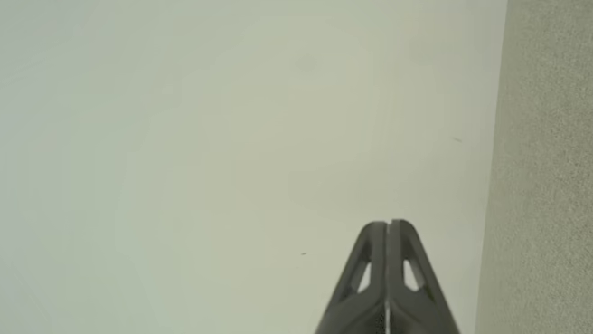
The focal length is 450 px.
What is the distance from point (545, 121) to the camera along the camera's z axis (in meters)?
0.277

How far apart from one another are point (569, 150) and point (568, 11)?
0.084 metres

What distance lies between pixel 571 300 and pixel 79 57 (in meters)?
0.566

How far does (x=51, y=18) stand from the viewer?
1.875 ft

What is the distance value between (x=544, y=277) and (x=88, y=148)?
535 millimetres

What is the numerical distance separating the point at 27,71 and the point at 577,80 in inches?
22.84

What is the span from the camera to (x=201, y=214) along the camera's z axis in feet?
1.992

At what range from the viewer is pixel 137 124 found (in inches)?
23.03

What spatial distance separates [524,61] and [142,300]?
57.4 centimetres

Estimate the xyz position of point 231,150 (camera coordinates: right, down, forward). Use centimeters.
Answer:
(-7.5, -1.8, 57.6)

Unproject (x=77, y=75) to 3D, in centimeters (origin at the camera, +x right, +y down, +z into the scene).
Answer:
(-24.1, -10.0, 58.1)

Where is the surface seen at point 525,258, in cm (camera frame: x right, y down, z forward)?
(17.4, 6.9, 30.6)

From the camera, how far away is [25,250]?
2.125 ft

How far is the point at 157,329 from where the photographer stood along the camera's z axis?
26.07 inches

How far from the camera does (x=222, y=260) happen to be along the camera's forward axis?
2.038ft

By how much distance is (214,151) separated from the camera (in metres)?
0.582

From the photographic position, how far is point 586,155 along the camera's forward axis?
0.219 meters
